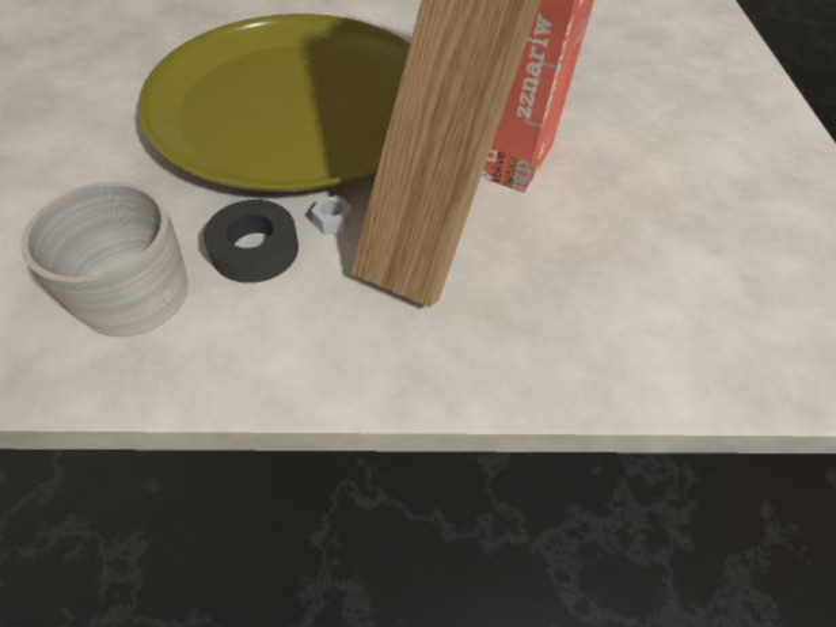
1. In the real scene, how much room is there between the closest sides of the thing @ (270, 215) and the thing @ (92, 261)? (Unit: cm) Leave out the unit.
1.6
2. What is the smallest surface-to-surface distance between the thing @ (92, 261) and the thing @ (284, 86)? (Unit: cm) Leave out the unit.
5.9
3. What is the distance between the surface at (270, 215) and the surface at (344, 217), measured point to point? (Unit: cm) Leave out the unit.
5.2
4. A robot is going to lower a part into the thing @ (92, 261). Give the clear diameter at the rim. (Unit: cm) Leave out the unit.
7.4
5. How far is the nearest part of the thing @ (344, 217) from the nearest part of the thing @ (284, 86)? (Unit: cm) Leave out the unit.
0.7
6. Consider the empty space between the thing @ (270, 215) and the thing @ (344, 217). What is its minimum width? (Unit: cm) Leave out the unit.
1.6
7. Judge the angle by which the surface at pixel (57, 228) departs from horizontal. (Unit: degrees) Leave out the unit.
87
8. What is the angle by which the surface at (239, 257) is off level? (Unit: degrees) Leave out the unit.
1
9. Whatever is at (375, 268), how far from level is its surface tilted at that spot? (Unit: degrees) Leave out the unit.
57
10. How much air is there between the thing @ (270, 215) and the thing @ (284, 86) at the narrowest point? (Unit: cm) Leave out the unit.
0.9
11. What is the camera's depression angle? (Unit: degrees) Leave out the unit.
54
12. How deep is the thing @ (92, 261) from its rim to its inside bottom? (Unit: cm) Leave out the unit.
5.6
